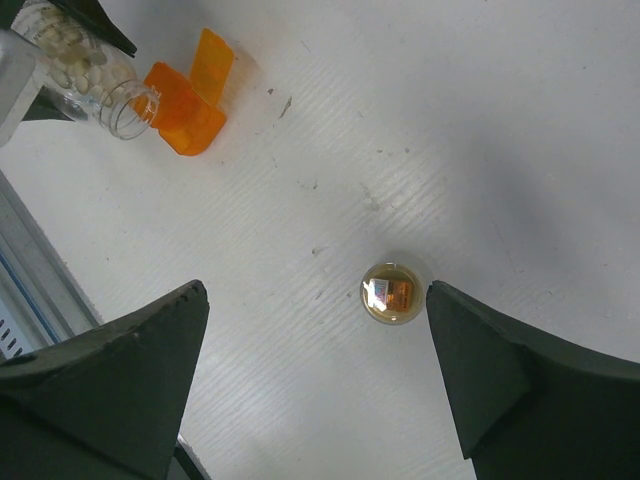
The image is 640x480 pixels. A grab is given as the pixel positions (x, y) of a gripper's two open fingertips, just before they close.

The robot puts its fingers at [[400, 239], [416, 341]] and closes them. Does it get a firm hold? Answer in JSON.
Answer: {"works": true}

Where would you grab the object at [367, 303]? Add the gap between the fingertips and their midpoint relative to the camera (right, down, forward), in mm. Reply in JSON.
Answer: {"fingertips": [[352, 263], [435, 321]], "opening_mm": 62, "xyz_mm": [45, 31, 244]}

